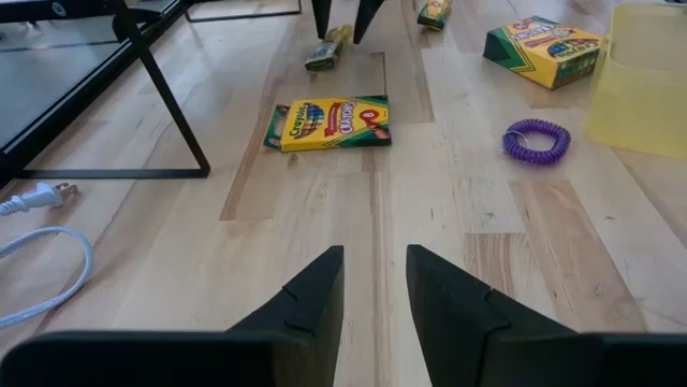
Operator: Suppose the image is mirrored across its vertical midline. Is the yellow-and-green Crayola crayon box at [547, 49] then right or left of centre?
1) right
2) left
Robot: 2
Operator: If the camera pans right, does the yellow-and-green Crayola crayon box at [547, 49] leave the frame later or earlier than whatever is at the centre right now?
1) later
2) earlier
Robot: 1
